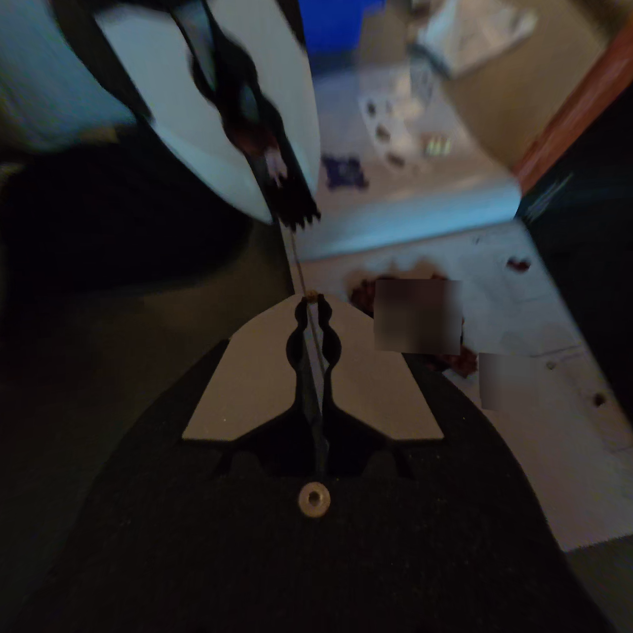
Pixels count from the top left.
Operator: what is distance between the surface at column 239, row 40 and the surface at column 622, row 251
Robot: ~21.1 centimetres
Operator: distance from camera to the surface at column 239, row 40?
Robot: ~10.7 centimetres
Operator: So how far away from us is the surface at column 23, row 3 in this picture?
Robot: ~14.7 centimetres
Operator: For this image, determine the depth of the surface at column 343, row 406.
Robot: ~7.1 centimetres
